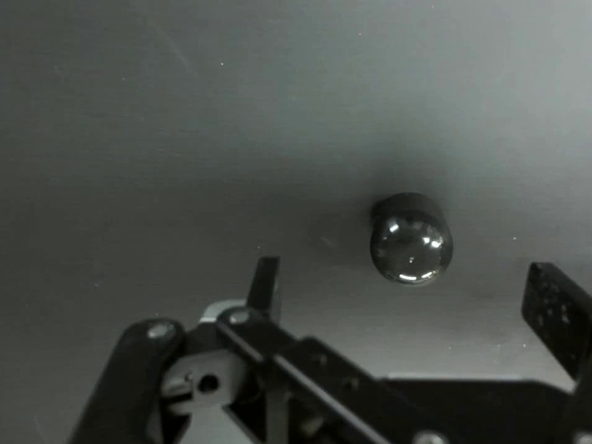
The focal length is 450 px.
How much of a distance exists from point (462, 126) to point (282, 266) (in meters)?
0.16

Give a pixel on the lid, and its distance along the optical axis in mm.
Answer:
[410,250], 267 mm

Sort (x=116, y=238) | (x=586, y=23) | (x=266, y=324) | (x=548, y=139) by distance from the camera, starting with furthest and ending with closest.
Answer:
(x=116, y=238) → (x=548, y=139) → (x=586, y=23) → (x=266, y=324)

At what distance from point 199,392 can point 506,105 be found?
9.92 inches

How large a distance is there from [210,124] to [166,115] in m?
0.03

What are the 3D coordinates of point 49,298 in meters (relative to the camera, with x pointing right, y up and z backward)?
(-0.209, -0.065, -0.399)

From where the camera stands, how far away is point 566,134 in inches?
10.88

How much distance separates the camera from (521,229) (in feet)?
0.99

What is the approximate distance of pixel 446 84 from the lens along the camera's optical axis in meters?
0.28

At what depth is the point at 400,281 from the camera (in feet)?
0.90

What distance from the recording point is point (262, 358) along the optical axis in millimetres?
96

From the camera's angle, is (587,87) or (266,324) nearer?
(266,324)

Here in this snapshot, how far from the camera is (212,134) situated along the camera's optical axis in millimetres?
319

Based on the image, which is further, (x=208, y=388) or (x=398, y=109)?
(x=398, y=109)

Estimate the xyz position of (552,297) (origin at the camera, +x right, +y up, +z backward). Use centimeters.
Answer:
(7.9, -2.3, -13.6)

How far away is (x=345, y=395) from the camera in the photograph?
0.266 feet

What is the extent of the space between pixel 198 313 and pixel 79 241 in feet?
0.36

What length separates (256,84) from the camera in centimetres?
30.1
